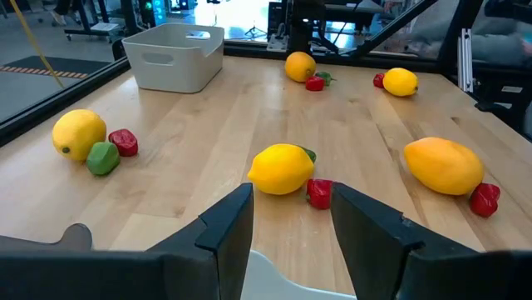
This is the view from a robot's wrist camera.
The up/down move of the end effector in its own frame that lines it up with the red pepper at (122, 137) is 37 millimetres down.
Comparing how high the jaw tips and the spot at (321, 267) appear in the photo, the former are higher.
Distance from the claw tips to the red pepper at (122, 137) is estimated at 284 millimetres.
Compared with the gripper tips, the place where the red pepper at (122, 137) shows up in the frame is higher.
